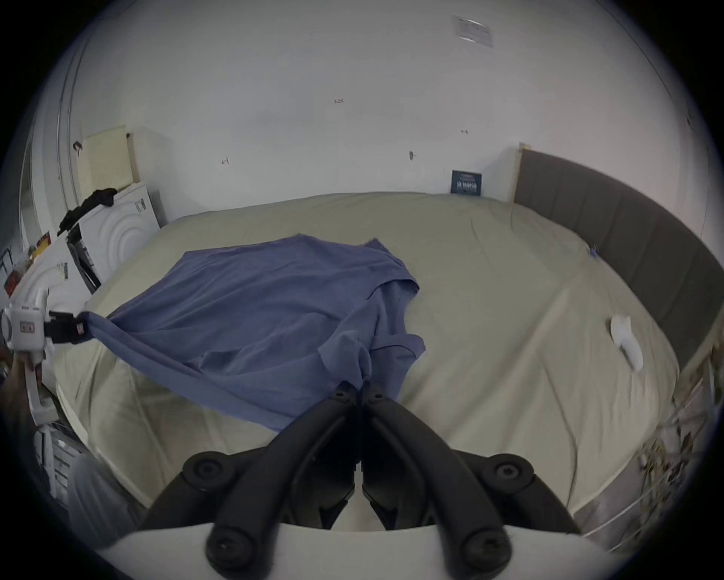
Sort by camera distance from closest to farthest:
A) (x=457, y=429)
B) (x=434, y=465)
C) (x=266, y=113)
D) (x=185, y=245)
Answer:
(x=434, y=465), (x=457, y=429), (x=185, y=245), (x=266, y=113)

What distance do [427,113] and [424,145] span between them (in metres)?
0.17

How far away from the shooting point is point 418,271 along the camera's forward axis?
408mm

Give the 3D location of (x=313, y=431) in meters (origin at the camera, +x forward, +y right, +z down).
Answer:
(0.064, -0.017, 0.050)

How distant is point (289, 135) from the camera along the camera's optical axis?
2.701ft

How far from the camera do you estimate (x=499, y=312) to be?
1.025 feet

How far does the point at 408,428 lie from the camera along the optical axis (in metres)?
0.06

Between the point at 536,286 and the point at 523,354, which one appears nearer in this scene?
the point at 523,354

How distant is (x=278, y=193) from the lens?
100.8 centimetres

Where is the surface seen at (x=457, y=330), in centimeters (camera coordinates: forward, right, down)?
(29.4, 14.0, 5.9)

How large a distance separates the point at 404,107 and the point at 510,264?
2.842 ft

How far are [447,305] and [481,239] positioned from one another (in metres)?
0.30

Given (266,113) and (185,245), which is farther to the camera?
(266,113)

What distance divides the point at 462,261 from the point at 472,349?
0.746 ft

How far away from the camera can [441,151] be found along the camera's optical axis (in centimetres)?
87.3

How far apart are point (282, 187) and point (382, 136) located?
1.845ft

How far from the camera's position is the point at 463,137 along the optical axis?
811 millimetres

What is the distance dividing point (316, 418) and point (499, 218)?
0.82m

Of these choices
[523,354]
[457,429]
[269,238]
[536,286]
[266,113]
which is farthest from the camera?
[266,113]

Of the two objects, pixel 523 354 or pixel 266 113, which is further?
pixel 266 113

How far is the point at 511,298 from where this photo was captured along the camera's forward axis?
0.33 meters

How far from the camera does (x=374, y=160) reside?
0.92 meters

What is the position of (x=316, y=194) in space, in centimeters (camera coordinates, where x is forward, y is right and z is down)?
(101.7, -23.3, -49.0)
